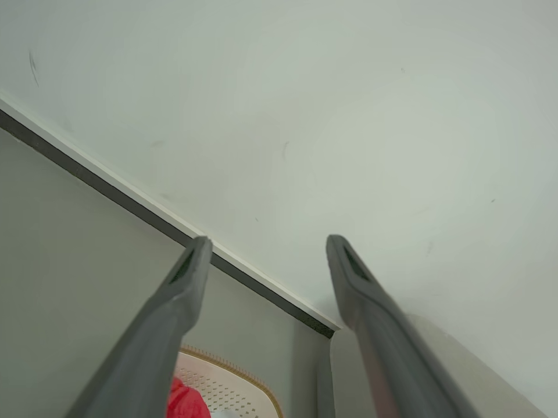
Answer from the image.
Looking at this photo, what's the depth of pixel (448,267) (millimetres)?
Roughly 737 mm.
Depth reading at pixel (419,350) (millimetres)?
62 mm.
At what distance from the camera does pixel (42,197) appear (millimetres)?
538 mm from the camera.
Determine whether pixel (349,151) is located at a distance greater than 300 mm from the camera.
Yes
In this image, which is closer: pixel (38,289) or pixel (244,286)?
Pixel (38,289), by the look of it.
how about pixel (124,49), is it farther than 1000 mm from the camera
No
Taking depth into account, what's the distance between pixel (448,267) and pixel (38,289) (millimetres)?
Around 889 mm, point to point.
